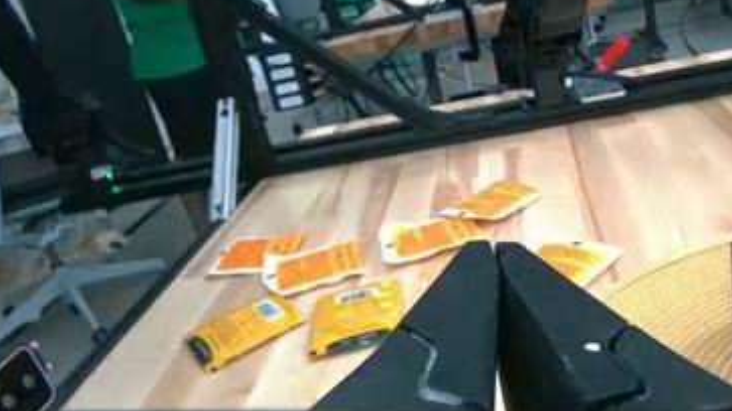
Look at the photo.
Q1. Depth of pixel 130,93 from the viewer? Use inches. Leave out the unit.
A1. 142.4

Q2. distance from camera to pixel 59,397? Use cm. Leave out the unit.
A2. 47.6

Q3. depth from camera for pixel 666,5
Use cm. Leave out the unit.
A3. 405.8

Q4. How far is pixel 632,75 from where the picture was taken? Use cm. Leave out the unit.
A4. 76.7

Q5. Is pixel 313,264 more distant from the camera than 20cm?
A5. yep

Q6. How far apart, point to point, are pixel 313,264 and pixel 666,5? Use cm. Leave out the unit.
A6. 427.3

